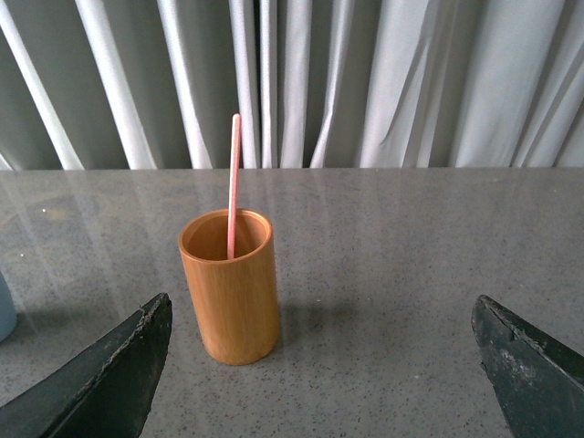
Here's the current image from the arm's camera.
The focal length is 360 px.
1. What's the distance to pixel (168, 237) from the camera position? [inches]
Its depth is about 20.8 in.
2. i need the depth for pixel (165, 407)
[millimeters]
I'd estimate 317 mm.
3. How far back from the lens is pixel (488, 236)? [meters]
Roughly 0.516 m.
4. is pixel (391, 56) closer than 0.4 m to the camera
no
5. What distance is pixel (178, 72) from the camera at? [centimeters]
The camera is 61.0 cm from pixel (178, 72).
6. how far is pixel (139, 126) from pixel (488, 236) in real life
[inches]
The distance is about 24.2 in.
